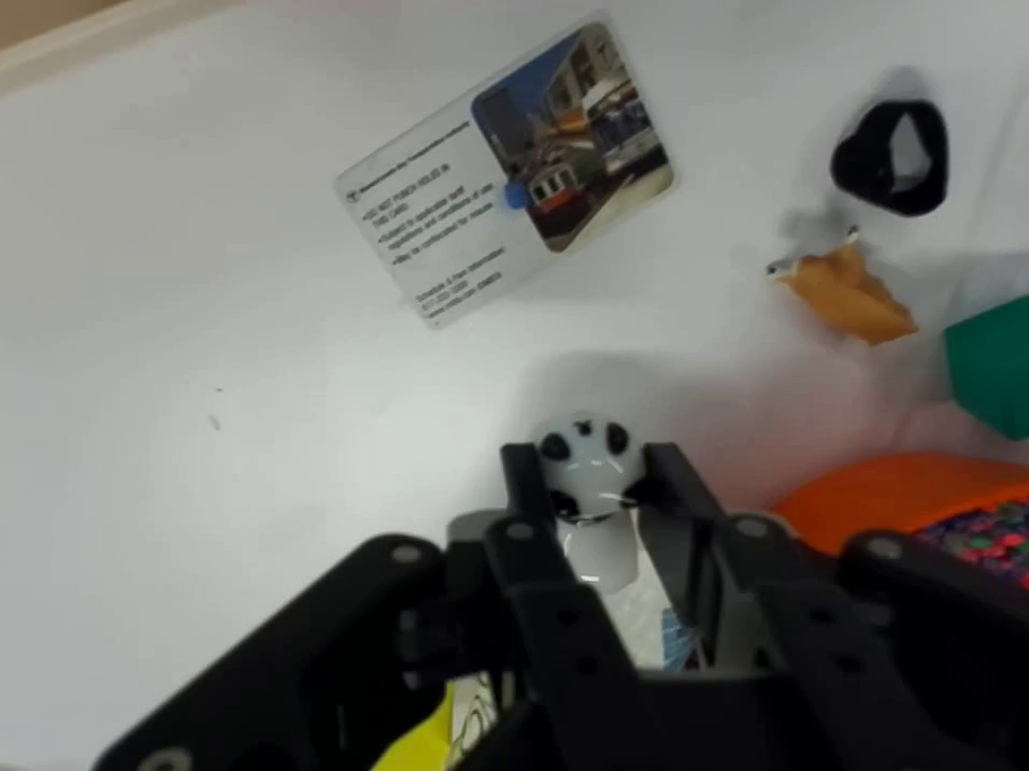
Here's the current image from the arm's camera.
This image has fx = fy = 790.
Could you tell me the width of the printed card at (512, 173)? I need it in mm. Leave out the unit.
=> 53
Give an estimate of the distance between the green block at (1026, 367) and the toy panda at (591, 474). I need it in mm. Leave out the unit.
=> 159
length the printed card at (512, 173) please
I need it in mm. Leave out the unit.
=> 85
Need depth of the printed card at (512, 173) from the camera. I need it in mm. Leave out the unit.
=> 221
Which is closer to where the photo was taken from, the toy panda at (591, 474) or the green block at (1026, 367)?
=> toy panda
